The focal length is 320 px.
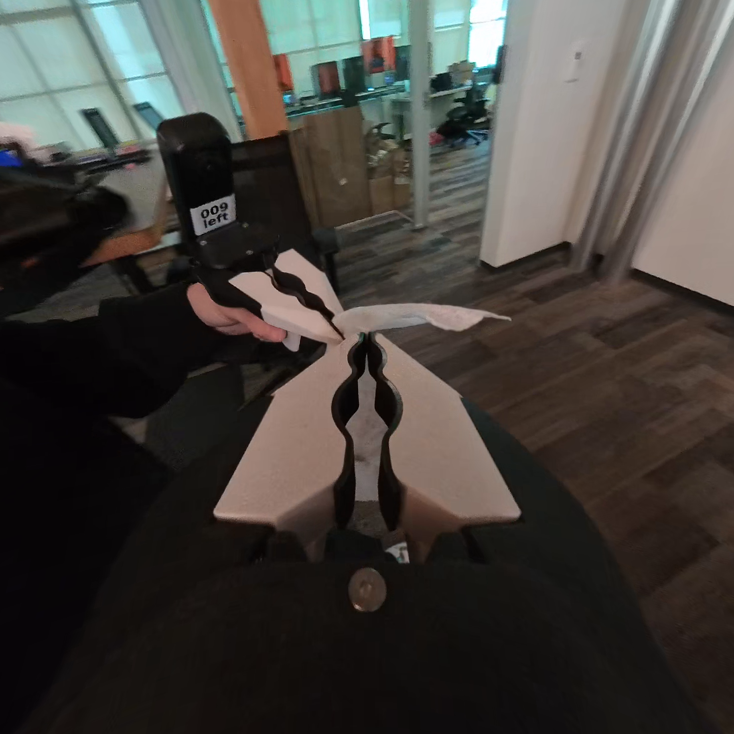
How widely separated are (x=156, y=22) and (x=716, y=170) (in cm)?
615.6

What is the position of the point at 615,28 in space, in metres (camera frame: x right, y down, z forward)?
(1.245, -1.693, 1.605)

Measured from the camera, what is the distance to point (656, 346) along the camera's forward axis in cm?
162.4

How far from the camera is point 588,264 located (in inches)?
85.62

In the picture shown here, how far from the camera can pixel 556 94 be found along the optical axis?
1.69 meters

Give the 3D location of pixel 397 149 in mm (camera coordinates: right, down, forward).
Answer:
(303, -2141, 3165)

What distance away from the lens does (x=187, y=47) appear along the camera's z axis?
13.638 ft

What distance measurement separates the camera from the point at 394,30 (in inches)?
193.58

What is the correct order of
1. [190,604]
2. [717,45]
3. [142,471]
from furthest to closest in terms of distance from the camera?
[717,45]
[142,471]
[190,604]

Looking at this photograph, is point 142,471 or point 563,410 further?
point 563,410

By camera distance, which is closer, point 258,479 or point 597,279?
point 258,479

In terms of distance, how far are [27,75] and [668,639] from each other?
735.0 cm

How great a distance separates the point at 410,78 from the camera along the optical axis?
236.9 cm

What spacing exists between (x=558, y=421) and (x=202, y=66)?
5990 mm

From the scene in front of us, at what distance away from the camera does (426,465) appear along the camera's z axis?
0.243 ft

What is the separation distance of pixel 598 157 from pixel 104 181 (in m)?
2.48

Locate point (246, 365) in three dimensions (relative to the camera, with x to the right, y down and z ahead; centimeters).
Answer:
(-72.1, -0.9, 194.2)

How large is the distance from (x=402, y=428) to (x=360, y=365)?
0.05 meters

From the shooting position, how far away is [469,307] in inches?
81.93

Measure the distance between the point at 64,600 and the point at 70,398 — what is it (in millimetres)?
183

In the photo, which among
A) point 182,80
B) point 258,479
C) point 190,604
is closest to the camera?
point 190,604

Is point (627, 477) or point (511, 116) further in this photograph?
point (511, 116)

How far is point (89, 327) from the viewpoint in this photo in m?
0.32
